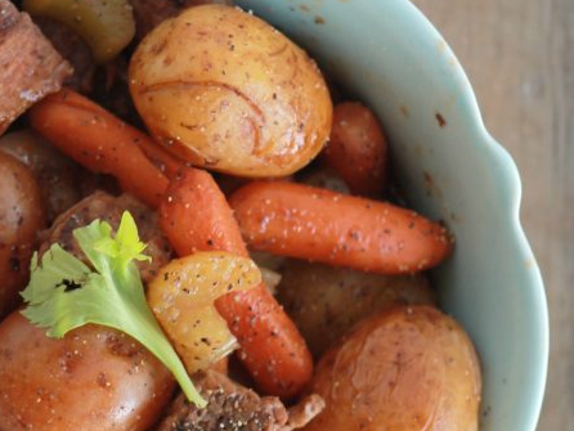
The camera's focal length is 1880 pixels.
Confirm or deny: the celery leaf garnish at (x=101, y=292) is wider than 5 cm.
no
Roughly how far is the baby carrot at (x=249, y=306) from the small potato at (x=390, y=422) in the actual scene? No need to be exact.
4 cm
Where along the depth axis is the baby carrot at (x=249, y=306), counting from the camera? No need to be exact.
42 cm
What is the longest measurement of the baby carrot at (x=249, y=306)? No need to be exact.
6 cm
Give me a length estimate for the celery leaf garnish at (x=101, y=292). No need to be exact.
5 cm
